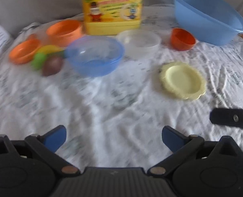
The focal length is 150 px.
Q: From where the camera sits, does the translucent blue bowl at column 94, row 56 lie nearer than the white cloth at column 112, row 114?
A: no
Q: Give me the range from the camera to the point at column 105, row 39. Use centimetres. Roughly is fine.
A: Its depth is about 29 centimetres.
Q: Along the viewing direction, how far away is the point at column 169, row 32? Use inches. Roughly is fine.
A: Its depth is about 15 inches.
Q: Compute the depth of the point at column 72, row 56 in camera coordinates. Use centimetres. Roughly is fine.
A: Somewhere near 25 centimetres.
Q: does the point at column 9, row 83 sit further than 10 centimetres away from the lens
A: yes
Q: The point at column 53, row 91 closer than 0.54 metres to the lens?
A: yes
